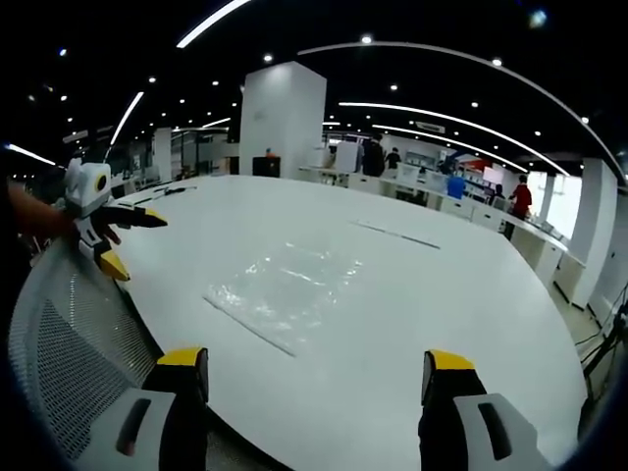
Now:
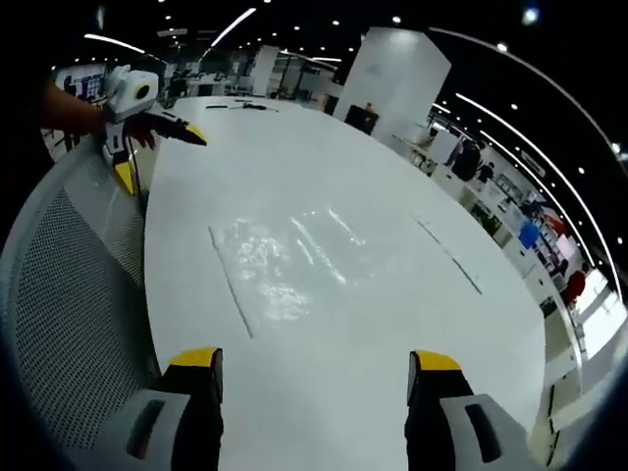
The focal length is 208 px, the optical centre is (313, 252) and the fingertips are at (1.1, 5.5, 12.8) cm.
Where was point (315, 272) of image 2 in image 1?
[307, 292]
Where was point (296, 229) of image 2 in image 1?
[271, 267]
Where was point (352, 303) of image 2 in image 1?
[349, 300]
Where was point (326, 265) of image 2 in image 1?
[311, 284]
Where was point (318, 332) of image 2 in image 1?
[339, 331]
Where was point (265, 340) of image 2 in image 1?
[304, 355]
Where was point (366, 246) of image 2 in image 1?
[332, 257]
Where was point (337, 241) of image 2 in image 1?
[307, 263]
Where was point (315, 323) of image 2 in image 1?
[332, 328]
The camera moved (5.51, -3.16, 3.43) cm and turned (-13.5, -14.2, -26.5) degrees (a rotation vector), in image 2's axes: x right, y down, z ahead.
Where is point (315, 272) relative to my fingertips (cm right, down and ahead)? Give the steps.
In image 1: (307, 292)
Lens distortion: small
Without the rotation = (307, 292) rotated by (13.5, 14.2, 26.5) degrees = (351, 249)
Shift in x = 351 - 315 = 36 px
Pixels from centre = 351 - 313 = 38 px
Depth = (focal length × move right - pixels from centre × move ahead) / shift = (208 × 5.51 - 38 × 3.43) / 36 = (1146.08 - 130.34) / 36 = 1015.74 / 36 = 28.2 cm
Right of the camera = (x - centre x) × depth / focal length = (315 - 313) × 28.2 / 208 = 0.3 cm
Down from the camera = (y - centre y) × depth / focal length = (272 - 252) × 28.2 / 208 = 2.7 cm
Offset = (right, down, depth) - fingertips = (0.3, 2.7, 28.2) - (1.1, 5.5, 12.8) = (-0.8, -2.8, 15.4) cm
Is that point where the fingertips would close? no
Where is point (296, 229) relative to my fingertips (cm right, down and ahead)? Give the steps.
In image 1: (271, 267)
Lens distortion: small
Without the rotation = (271, 267) rotated by (13.5, 14.2, 26.5) degrees = (330, 211)
Shift in x = 330 - 296 = 34 px
Pixels from centre = 330 - 313 = 17 px
Depth = (focal length × move right - pixels from centre × move ahead) / shift = (208 × 5.51 - 17 × 3.43) / 34 = (1146.08 - 58.31) / 34 = 1087.77 / 34 = 32.0 cm
Right of the camera = (x - centre x) × depth / focal length = (296 - 313) × 32.0 / 208 = -2.6 cm
Down from the camera = (y - centre y) × depth / focal length = (229 - 252) × 32.0 / 208 = -3.5 cm
Offset = (right, down, depth) - fingertips = (-2.6, -3.5, 32.0) - (1.1, 5.5, 12.8) = (-3.7, -9.0, 19.2) cm
Is that point where the fingertips would close? no
